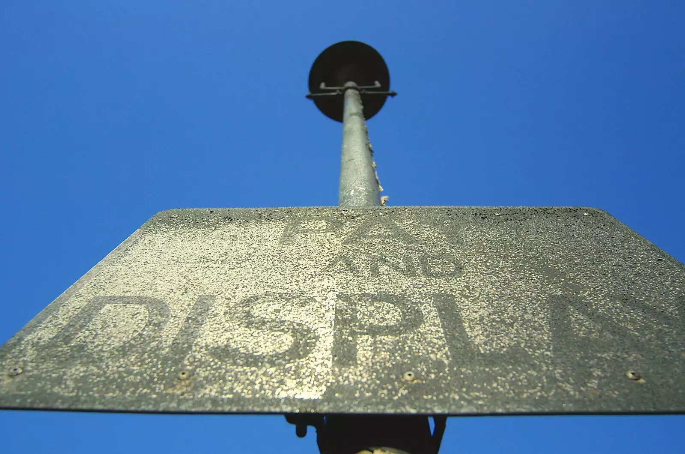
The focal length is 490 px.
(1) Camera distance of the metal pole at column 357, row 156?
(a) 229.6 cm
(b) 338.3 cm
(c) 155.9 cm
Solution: (c) 155.9 cm
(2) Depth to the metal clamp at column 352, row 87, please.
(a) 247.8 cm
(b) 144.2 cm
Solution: (a) 247.8 cm
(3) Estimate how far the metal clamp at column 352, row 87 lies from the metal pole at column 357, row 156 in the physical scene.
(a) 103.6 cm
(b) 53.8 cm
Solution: (a) 103.6 cm
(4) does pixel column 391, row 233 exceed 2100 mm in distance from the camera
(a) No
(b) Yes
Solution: (a) No
